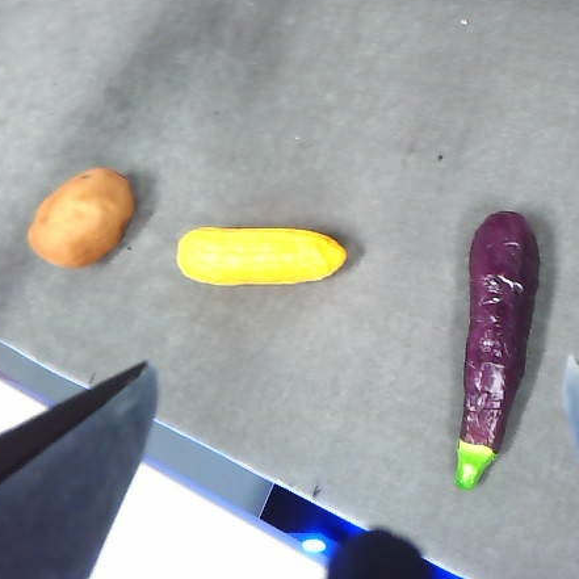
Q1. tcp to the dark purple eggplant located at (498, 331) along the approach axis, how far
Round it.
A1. About 19 cm.

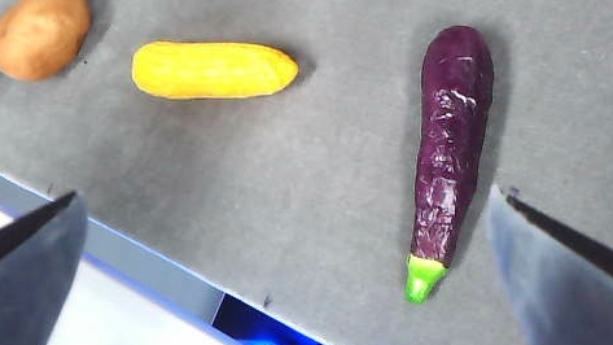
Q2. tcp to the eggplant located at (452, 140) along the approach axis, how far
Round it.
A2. About 19 cm.

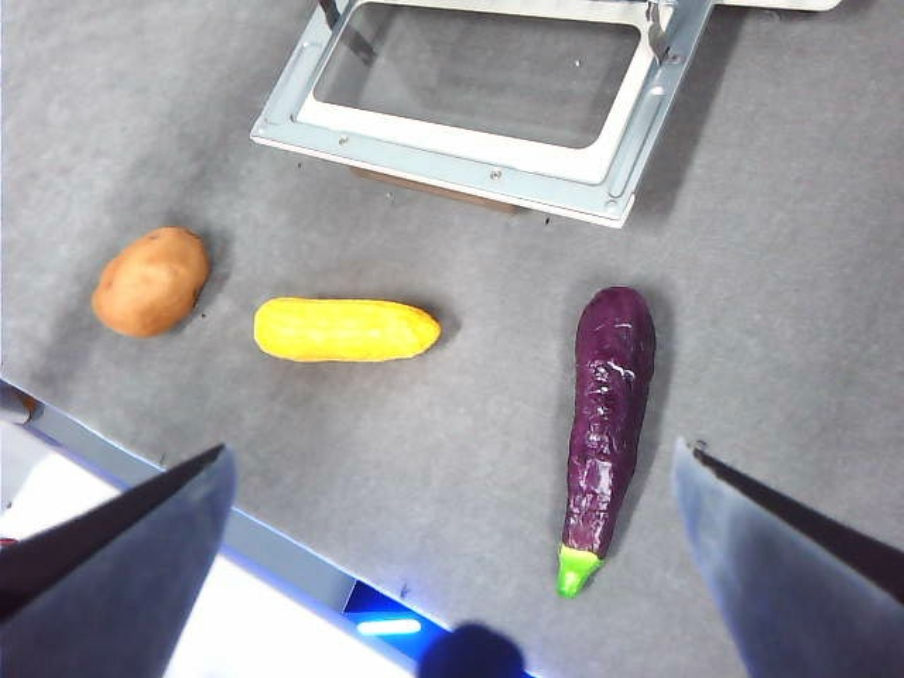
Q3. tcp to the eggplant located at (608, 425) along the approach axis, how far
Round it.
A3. About 18 cm.

